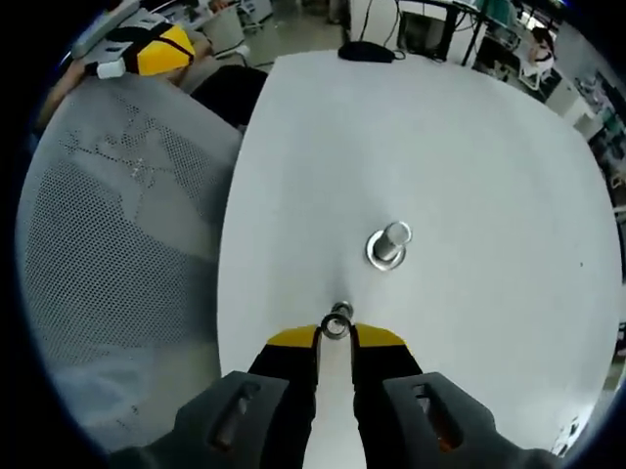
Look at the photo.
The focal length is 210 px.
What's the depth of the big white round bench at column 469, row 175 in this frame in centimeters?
21.0
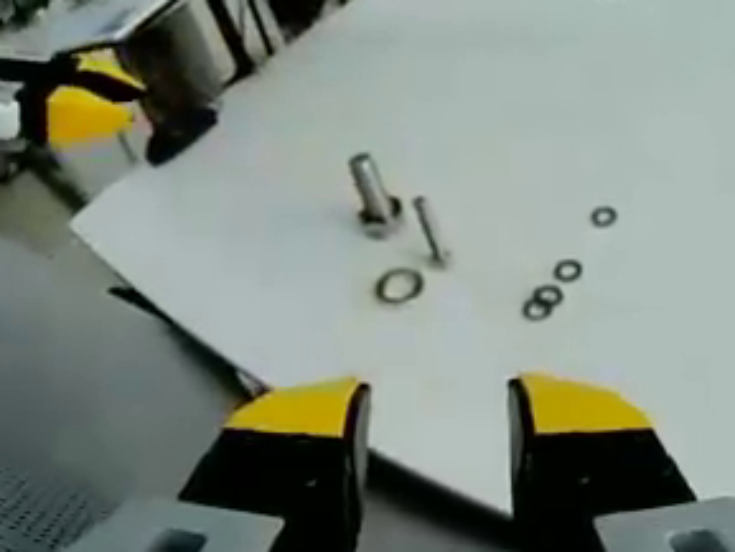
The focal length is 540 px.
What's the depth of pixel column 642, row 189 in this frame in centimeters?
36.3
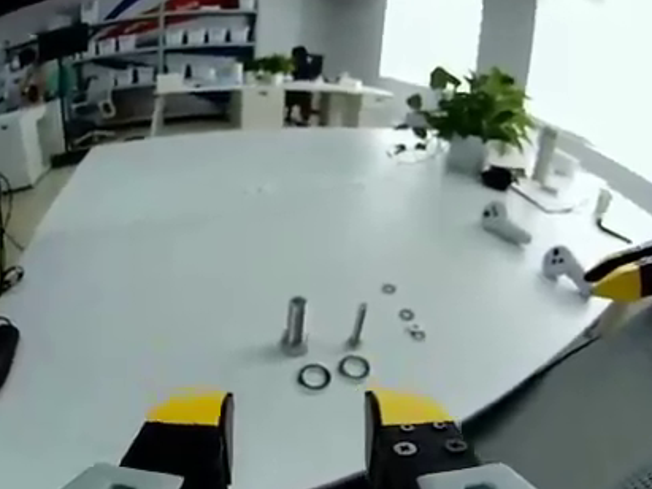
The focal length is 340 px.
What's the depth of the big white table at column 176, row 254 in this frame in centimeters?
48.3
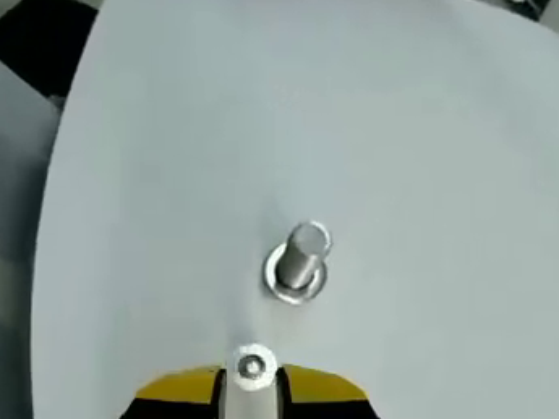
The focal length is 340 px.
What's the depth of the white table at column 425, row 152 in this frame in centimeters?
27.3
